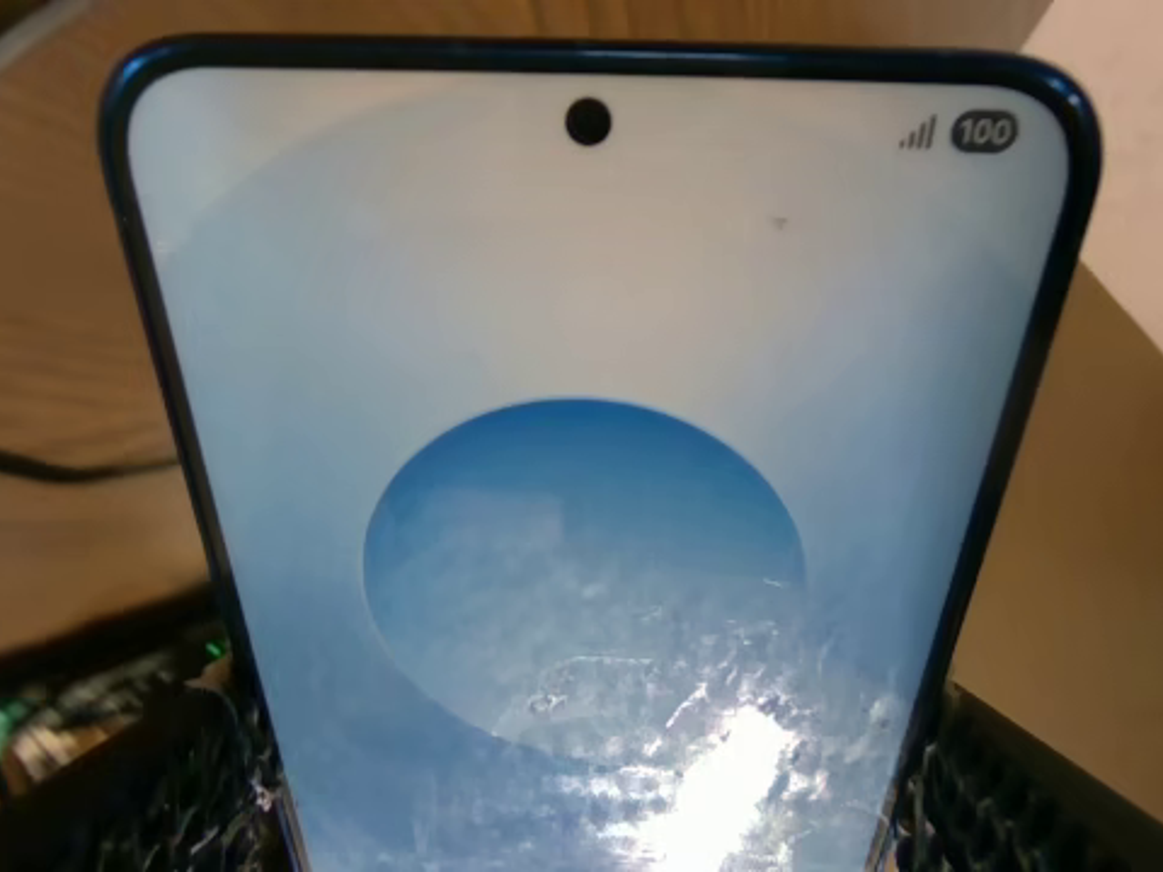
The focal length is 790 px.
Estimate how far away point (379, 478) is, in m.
0.077
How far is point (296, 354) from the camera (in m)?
0.072
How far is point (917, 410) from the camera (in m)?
0.073
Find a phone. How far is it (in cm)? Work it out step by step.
Pixel: (602, 303)
Opposite edges: (183, 450), (1009, 467)
Size in pixels = √((1009 − 183)² + (467 − 450)²) = 826 px
Physical size ≈ 8.0 cm
Depth = focal length × physical size ÷ size in pixels = 790 × 8.0 ÷ 826 = 7.7 cm
